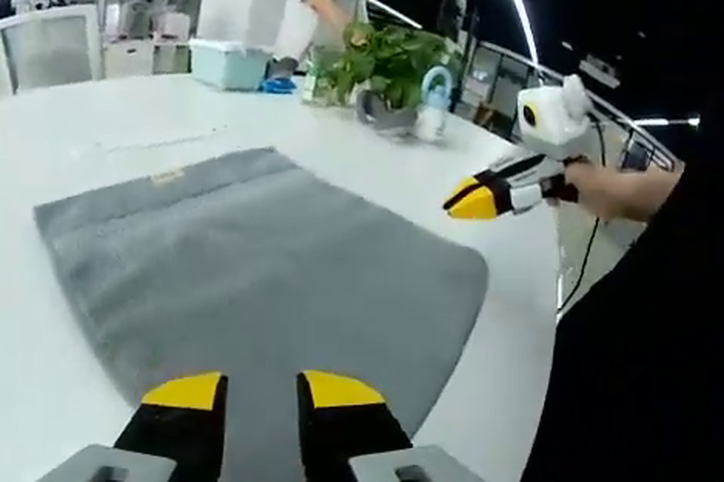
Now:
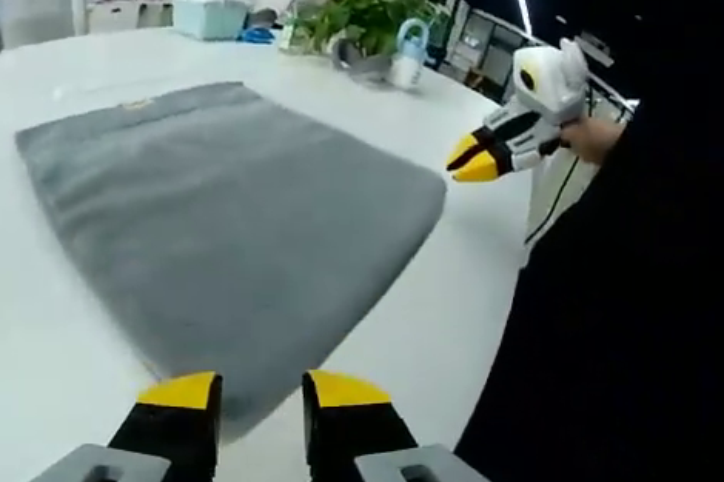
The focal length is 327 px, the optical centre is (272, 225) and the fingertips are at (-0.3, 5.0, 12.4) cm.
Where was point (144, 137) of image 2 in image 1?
[175, 218]
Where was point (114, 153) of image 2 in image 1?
[144, 238]
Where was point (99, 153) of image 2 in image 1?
[127, 238]
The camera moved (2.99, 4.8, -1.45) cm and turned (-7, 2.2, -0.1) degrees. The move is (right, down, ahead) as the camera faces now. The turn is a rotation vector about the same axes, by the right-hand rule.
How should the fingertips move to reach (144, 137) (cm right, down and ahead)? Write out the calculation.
In image 1: (175, 218)
Lens distortion: too large to triangulate
Depth ≈ 30.8 cm
Right of the camera ≈ -13.2 cm
Down from the camera ≈ -9.0 cm
Offset = (right, down, depth) - fingertips = (-13.2, -9.0, 30.8) - (-0.3, 5.0, 12.4) = (-12.9, -14.0, 18.4) cm
If I closed now, would that point be between the fingertips? no
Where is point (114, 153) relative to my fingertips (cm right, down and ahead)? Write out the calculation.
In image 1: (144, 238)
Lens distortion: too large to triangulate
Depth ≈ 27.8 cm
Right of the camera ≈ -14.9 cm
Down from the camera ≈ -6.9 cm
Offset = (right, down, depth) - fingertips = (-14.9, -6.9, 27.8) - (-0.3, 5.0, 12.4) = (-14.6, -11.9, 15.4) cm
If I closed now, would that point be between the fingertips? no
